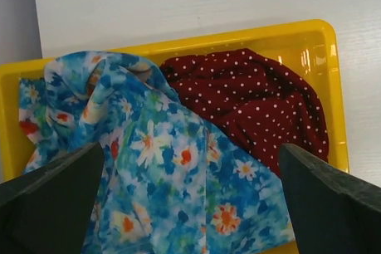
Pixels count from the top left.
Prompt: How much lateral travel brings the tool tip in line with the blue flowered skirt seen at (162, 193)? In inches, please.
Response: Looks like 1.1 in left.

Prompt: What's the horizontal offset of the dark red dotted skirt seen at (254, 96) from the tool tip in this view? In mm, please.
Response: My estimate is 62 mm right.

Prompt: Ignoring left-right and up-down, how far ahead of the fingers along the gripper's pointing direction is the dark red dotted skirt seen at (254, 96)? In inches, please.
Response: About 5.9 in along the axis.

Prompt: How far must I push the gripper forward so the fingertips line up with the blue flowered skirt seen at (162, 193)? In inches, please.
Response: 1.8 in or so.

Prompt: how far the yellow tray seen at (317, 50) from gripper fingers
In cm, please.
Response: 23.5 cm in a straight line.

